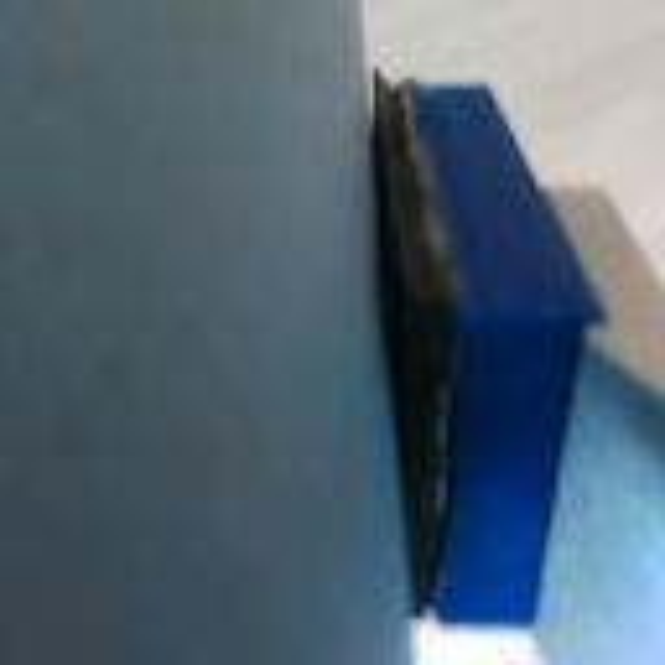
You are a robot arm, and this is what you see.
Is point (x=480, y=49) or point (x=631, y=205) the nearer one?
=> Point (x=480, y=49) is nearer.
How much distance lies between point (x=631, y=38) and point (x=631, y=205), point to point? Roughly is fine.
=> It's about 35 millimetres.
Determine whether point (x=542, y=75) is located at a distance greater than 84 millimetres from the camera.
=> Yes.
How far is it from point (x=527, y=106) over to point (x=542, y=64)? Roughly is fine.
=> Around 8 millimetres.
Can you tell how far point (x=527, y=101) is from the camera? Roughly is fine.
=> The camera is 150 millimetres from point (x=527, y=101).
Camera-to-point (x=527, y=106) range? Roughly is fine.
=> It's roughly 150 millimetres from the lens.
